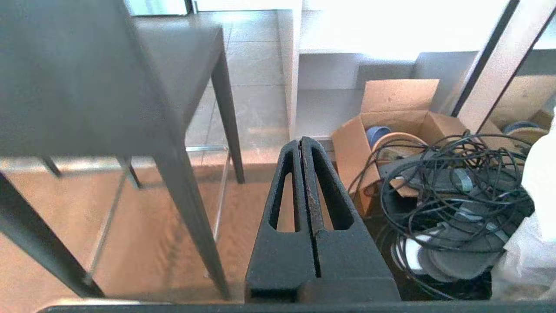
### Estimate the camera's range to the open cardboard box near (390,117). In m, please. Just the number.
0.968

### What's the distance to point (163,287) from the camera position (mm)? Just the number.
776

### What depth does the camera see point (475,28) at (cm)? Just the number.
83.5

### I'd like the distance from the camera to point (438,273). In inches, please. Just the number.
19.4

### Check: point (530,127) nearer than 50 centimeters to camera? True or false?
false

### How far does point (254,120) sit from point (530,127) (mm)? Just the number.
1022

